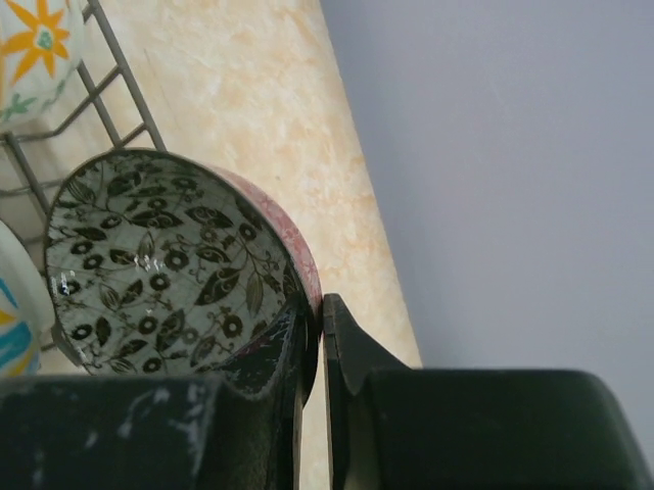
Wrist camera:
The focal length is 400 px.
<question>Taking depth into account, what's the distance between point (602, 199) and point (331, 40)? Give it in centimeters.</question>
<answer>39.9</answer>
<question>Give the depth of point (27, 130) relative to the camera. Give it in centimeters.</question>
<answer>23.6</answer>
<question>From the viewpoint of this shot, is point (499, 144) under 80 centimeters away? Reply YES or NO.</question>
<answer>YES</answer>
